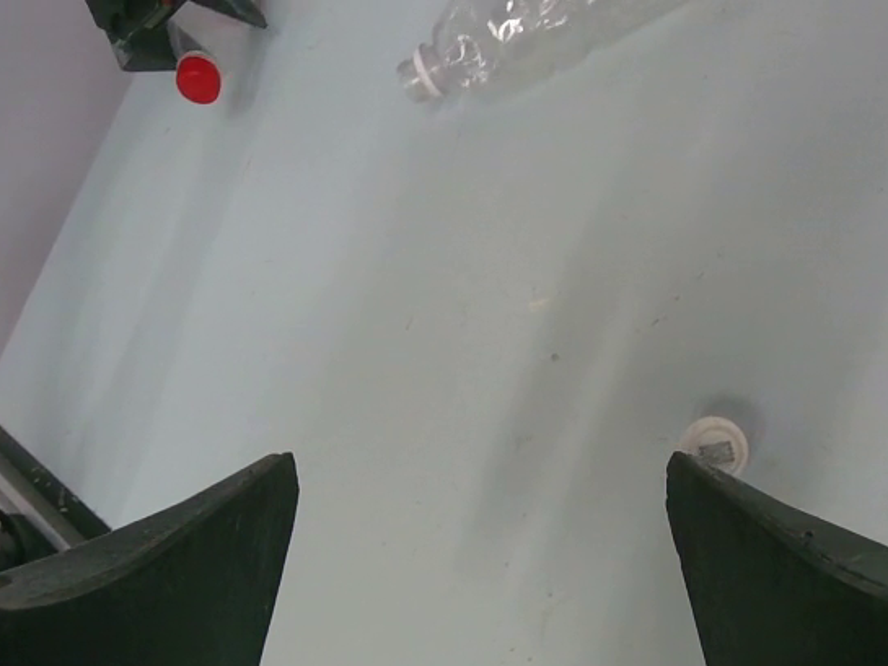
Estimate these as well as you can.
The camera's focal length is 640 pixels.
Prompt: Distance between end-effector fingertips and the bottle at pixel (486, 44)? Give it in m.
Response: 0.382 metres, roughly.

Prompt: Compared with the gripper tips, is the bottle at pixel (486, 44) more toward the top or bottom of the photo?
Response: The bottle at pixel (486, 44) is nearer the top of the photo than the gripper tips.

